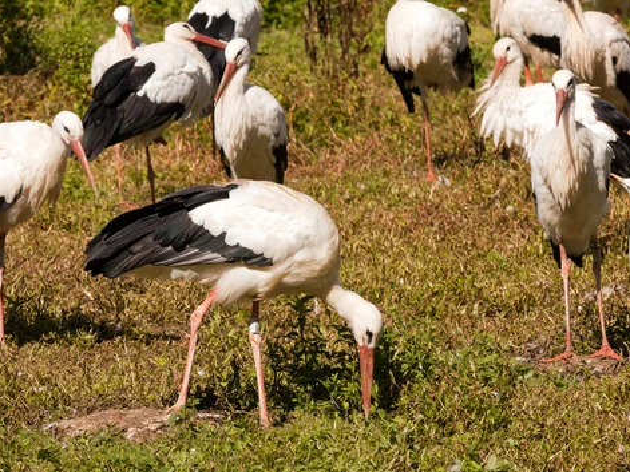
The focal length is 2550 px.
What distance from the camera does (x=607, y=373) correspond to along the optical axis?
11466 millimetres

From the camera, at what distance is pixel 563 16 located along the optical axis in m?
21.1

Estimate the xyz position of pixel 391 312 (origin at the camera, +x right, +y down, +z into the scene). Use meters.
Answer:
(0.37, 0.37, 12.32)

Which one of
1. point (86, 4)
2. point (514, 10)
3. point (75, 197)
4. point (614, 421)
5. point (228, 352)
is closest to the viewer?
point (614, 421)

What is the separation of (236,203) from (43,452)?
6.06ft

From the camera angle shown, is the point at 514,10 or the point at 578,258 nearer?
the point at 578,258

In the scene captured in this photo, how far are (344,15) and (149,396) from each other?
11.8m

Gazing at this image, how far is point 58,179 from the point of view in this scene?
1276 centimetres

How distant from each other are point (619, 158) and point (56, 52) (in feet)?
28.0

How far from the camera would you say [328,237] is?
409 inches

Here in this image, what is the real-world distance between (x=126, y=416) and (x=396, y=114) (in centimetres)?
1095

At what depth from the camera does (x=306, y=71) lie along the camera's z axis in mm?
22219

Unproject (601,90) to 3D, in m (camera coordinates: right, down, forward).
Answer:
(2.16, -1.10, 19.23)

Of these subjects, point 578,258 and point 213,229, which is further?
point 578,258

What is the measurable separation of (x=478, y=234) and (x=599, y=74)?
3695 mm

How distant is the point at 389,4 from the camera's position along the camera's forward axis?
27384 mm

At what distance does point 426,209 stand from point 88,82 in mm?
5415

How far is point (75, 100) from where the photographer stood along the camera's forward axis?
20888mm

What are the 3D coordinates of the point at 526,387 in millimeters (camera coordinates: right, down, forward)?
(882, 631, 10634)

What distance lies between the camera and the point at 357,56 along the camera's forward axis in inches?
885

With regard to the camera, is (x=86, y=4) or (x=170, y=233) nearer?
(x=170, y=233)

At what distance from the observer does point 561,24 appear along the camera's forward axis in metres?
21.1

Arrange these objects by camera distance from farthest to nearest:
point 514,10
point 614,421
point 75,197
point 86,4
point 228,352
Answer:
point 86,4 → point 514,10 → point 75,197 → point 228,352 → point 614,421
